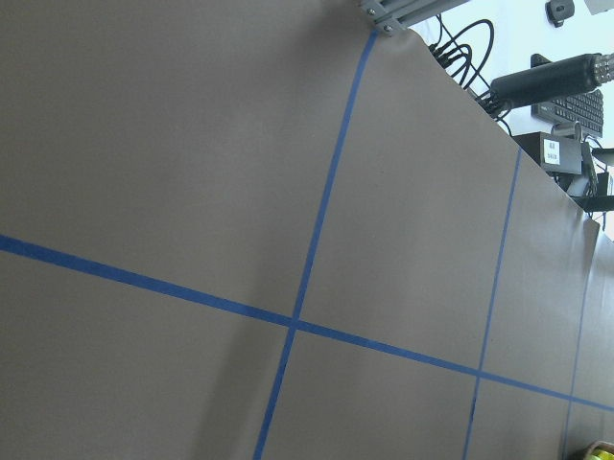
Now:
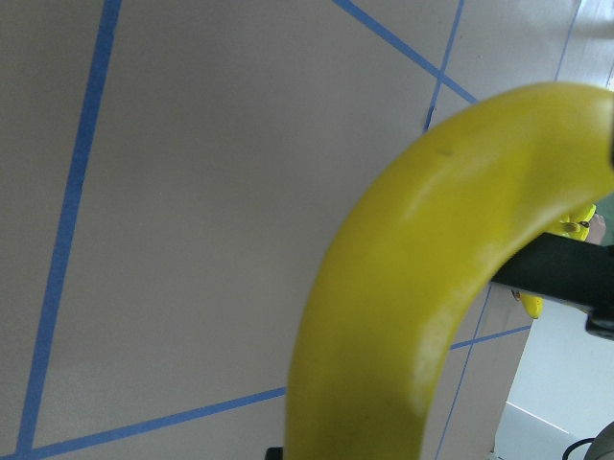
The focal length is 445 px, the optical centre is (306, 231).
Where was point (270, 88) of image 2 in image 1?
[357, 429]
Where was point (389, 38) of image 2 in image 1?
[437, 364]
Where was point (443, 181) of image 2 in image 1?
out of view
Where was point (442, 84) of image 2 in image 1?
[481, 380]
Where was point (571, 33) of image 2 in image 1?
[584, 300]
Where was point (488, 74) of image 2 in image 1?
[518, 358]
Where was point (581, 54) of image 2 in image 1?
[598, 311]
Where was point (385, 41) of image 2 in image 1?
[434, 367]
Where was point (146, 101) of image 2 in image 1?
out of view
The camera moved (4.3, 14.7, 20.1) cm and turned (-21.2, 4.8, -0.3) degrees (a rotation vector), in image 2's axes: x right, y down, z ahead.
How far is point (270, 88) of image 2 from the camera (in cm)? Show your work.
Same point in image 1: (357, 429)
Lens distortion: small
Corrected for the turn = (357, 429) rotated by (21.2, -4.8, 0.3) degrees = (316, 252)
Shift in y = 252 − 88 = 164 px
Pixels from centre = 252 − 231 = 21 px
Depth = (focal length × move down − pixels from centre × move ahead) ÷ shift = (445 × 14.7 − 21 × 20.1) ÷ 164 = (6541.5 − 422.1) ÷ 164 = 6119.4 ÷ 164 = 37.3 cm
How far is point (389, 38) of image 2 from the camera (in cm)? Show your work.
Same point in image 1: (437, 364)
Lens distortion: small
Corrected for the turn = (437, 364) rotated by (21.2, -4.8, 0.3) degrees = (393, 195)
Shift in y = 195 − 38 = 157 px
Pixels from centre = 195 − 231 = -36 px
Depth = (focal length × move down − pixels from centre × move ahead) ÷ shift = (445 × 14.7 − (-36) × 20.1) ÷ 157 = (6541.5 − (-723.6)) ÷ 157 = 7265.1 ÷ 157 = 46.3 cm
